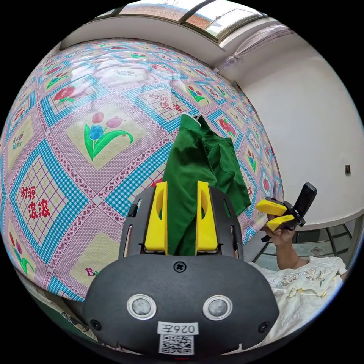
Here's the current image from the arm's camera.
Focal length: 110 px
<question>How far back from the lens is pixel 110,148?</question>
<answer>It's roughly 9.1 inches from the lens.</answer>
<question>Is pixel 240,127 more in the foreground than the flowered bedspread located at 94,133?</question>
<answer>no</answer>
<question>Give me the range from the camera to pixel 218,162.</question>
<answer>Depth: 15.6 inches.</answer>
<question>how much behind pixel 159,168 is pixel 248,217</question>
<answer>Pixel 248,217 is 8.2 inches farther back.</answer>
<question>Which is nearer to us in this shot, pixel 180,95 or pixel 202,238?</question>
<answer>Pretty sure it's pixel 202,238.</answer>
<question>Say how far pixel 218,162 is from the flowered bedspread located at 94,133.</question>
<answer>Around 16.9 inches, point to point.</answer>
